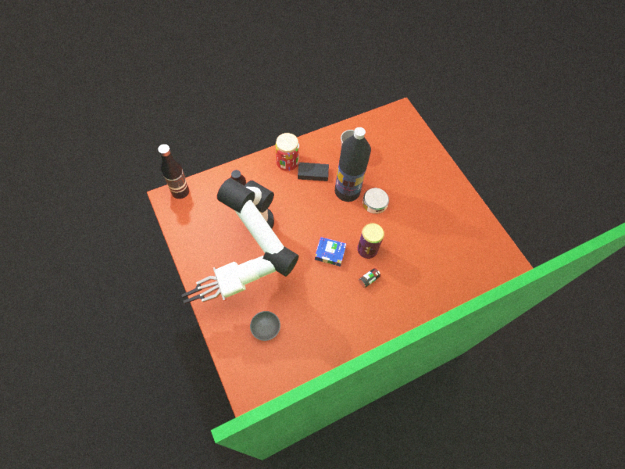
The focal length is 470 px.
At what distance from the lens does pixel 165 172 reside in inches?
55.82

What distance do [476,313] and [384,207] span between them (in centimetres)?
69.9

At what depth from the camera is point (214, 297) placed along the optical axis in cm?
126.7

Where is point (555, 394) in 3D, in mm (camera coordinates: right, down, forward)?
(1117, 733, 2159)

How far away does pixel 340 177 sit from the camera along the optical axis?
1.472 m

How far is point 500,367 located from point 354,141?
145.6cm

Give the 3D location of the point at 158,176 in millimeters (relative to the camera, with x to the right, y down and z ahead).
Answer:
(-849, -320, 2588)

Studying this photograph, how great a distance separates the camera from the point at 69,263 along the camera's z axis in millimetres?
2339

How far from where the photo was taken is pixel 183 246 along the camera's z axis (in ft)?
4.825

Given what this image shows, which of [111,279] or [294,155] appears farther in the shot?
[111,279]

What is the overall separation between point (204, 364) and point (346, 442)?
0.719 m

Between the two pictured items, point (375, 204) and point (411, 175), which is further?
point (411, 175)

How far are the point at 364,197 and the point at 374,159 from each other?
0.185 meters

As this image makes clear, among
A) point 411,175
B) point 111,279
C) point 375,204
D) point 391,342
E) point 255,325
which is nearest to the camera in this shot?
point 391,342

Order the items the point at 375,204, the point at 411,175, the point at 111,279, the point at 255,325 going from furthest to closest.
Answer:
the point at 111,279, the point at 411,175, the point at 375,204, the point at 255,325

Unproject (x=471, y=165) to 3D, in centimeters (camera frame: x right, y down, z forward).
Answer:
(91.8, -39.9, 271.5)

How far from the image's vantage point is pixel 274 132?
2.758 m

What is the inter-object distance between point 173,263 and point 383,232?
1341 mm

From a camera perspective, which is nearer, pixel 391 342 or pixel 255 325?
pixel 391 342

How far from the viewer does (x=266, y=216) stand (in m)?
1.461

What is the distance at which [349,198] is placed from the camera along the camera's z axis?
5.096 feet

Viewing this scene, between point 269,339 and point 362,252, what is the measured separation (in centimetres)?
38.7

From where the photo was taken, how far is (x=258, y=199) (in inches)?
51.87
